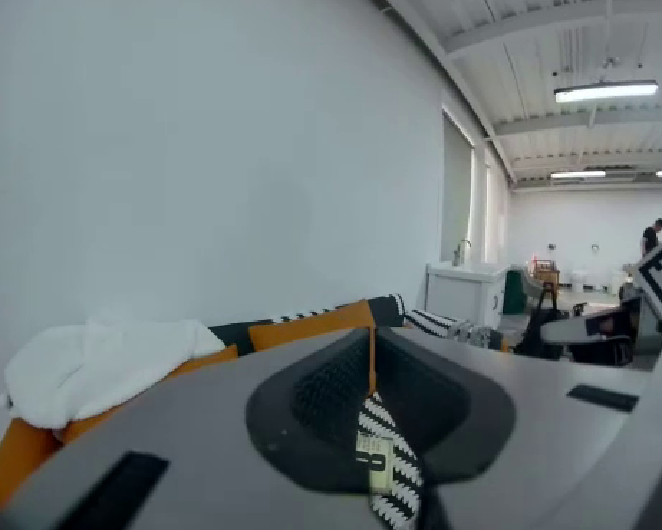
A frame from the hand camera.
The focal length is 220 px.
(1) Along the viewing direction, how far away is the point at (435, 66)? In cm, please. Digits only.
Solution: 140.2
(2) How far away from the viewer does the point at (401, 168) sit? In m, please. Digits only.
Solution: 1.223
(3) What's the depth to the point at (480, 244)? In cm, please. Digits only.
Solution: 272.5
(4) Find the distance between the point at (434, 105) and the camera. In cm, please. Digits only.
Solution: 142.1
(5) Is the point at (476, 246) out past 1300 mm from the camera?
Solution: Yes.
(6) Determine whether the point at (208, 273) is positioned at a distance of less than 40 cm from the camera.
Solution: No.
